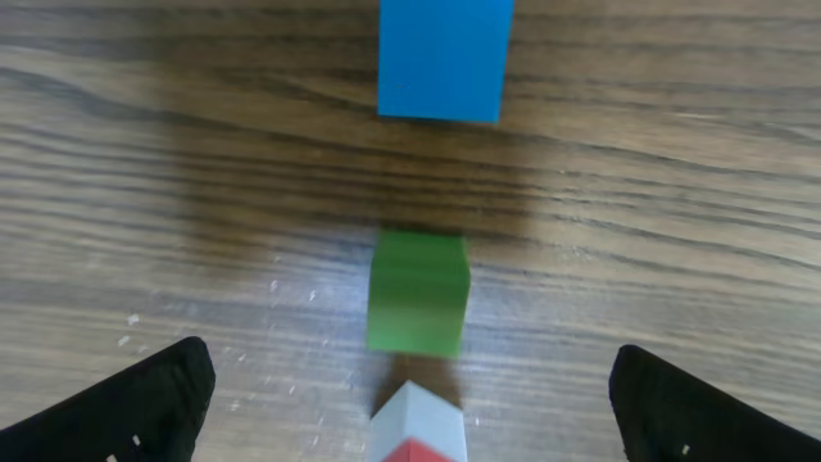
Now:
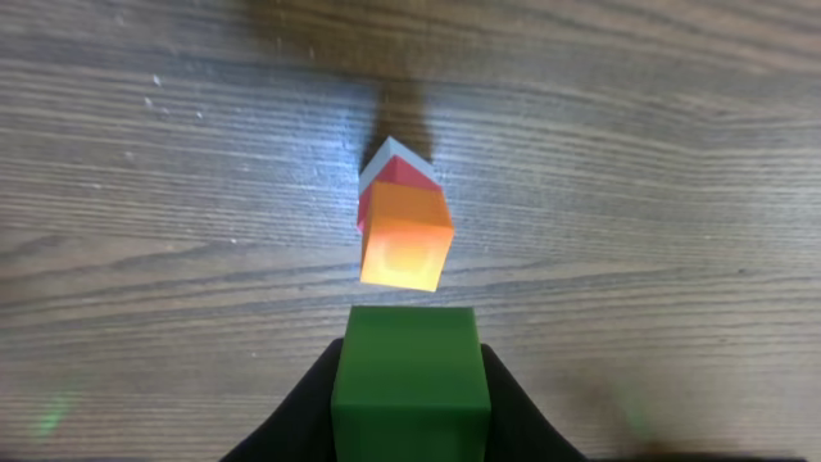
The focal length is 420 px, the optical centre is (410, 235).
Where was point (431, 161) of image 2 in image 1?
[461, 405]
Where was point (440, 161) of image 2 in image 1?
[472, 406]
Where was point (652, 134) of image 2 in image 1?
[761, 383]
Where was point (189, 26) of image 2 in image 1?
[169, 267]
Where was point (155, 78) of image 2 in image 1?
[132, 317]
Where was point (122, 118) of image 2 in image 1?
[95, 354]
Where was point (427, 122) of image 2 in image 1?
[456, 366]
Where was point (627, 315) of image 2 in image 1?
out of view
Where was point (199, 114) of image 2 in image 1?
hidden
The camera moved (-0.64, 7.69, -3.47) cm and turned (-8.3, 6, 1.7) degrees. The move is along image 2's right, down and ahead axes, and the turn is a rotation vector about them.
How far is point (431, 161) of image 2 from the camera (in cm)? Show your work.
Match in image 1: (461, 405)
Lens distortion: small
Without the rotation = (461, 405) rotated by (8.3, -6, -1.7) degrees = (419, 336)
Disparity in y = 336 − 161 = 175 px
Pixels from centre = 336 − 235 = 101 px
Depth = (focal length × move down − pixels from centre × move ahead) ÷ disparity = (420 × 7.69 − 101 × (-3.47)) ÷ 175 = (3229.8 − (-350.47)) ÷ 175 = 3580.27 ÷ 175 = 20.5 cm
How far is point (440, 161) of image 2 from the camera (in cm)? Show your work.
Match in image 1: (472, 406)
Lens distortion: small
Without the rotation = (472, 406) rotated by (8.3, -6, -1.7) degrees = (430, 336)
Disparity in y = 336 − 161 = 175 px
Pixels from centre = 336 − 235 = 101 px
Depth = (focal length × move down − pixels from centre × move ahead) ÷ disparity = (420 × 7.69 − 101 × (-3.47)) ÷ 175 = (3229.8 − (-350.47)) ÷ 175 = 3580.27 ÷ 175 = 20.5 cm
